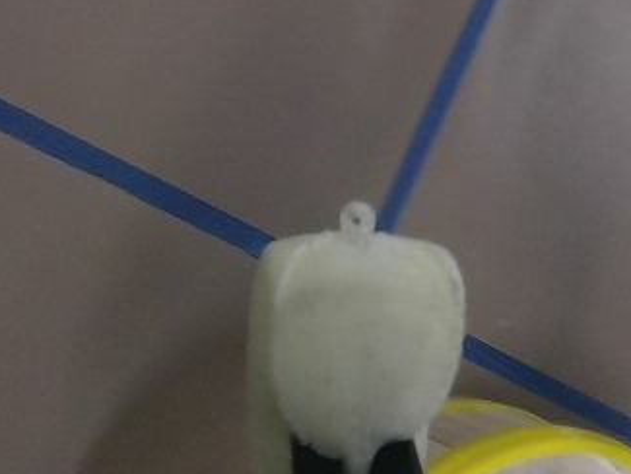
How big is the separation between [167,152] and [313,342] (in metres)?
0.176

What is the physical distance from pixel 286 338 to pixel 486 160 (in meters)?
0.253

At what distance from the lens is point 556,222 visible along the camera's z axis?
0.418m

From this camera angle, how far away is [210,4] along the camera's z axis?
0.323 metres

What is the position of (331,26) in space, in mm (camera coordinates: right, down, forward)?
(6, -83, 350)

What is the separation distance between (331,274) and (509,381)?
10.47 inches

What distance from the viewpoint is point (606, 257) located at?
435 millimetres

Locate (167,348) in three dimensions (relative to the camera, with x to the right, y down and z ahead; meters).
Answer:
(-0.053, 0.040, 0.325)

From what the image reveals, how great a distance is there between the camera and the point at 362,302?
0.525ft

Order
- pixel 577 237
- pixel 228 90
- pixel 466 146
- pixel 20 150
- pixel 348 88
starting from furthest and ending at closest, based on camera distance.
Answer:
pixel 577 237
pixel 466 146
pixel 348 88
pixel 228 90
pixel 20 150

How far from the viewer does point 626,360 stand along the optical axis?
447 millimetres

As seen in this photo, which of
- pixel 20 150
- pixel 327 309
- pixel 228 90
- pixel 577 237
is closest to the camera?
pixel 327 309

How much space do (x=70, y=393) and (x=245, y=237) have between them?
0.271 feet

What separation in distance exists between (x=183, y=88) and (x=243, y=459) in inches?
5.48

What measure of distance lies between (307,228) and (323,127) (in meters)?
0.040

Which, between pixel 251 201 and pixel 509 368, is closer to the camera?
pixel 251 201

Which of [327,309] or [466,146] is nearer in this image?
[327,309]

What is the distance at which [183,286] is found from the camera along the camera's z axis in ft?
1.071

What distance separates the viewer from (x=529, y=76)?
1.325 feet

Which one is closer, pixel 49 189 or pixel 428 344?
pixel 428 344

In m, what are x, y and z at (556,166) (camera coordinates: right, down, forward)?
(0.110, -0.033, 0.416)

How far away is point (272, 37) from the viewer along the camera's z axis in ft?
1.105

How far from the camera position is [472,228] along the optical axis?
1.289ft
